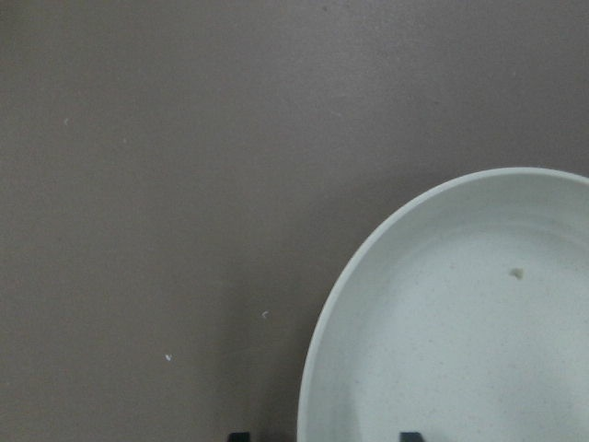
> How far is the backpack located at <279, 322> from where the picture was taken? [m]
This photo doesn't show any backpack.
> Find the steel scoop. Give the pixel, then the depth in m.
I can't find the steel scoop in this picture.
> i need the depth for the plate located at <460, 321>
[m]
0.176 m.
